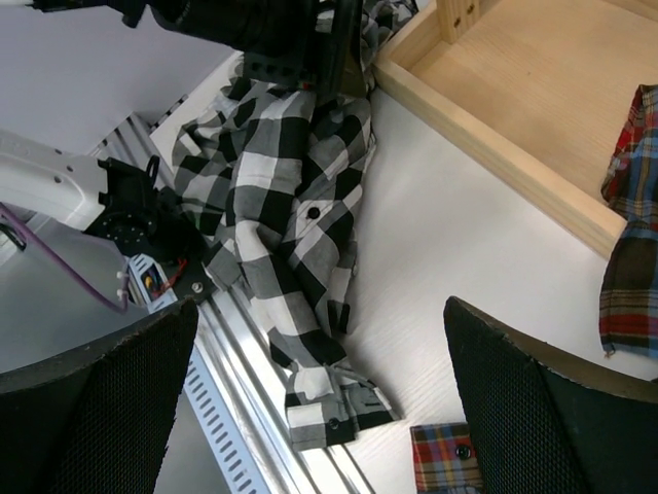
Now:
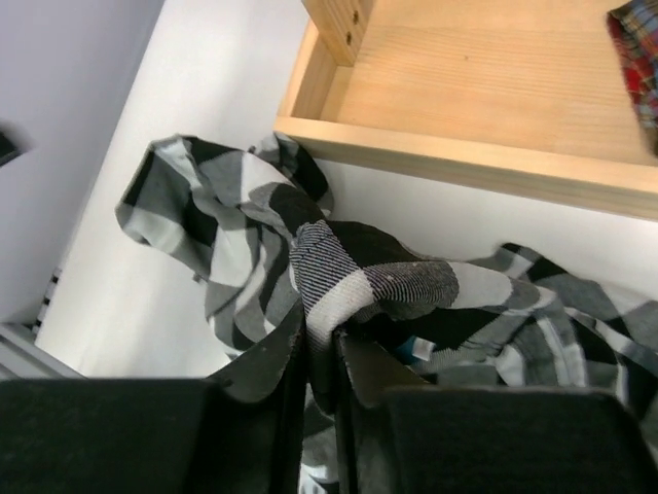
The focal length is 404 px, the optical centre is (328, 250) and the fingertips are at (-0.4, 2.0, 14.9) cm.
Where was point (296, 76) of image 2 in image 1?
[406, 30]
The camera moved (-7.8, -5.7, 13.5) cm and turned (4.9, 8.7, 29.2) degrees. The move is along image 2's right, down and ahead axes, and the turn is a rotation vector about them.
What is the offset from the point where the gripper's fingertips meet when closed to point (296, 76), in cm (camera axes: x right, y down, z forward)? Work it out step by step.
Same point in image 1: (406, 30)
Lens distortion: small
With the camera's turn undone = (406, 30) rotated by (-4.9, -8.7, -29.2) degrees = (241, 77)
Shift in x = 241 - 296 = -55 px
Pixels from centre = 241 - 328 = -87 px
Depth = (focal length * move right - pixels from centre * move ahead) / shift = (404 * (-7.8) - (-87) * 13.5) / (-55) = (-3151.2 - (-1174.5)) / (-55) = -1976.7 / (-55) = 35.9 cm
Right of the camera = (x - centre x) * depth / focal length = (296 - 328) * 35.9 / 404 = -2.8 cm
Down from the camera = (y - centre y) * depth / focal length = (76 - 250) * 35.9 / 404 = -15.5 cm
Offset = (right, down, depth) - fingertips = (-2.8, -15.5, 35.9) - (-0.4, 2.0, 14.9) = (-2.4, -17.5, 21.0) cm
Would closing now pinch that exact spot? no
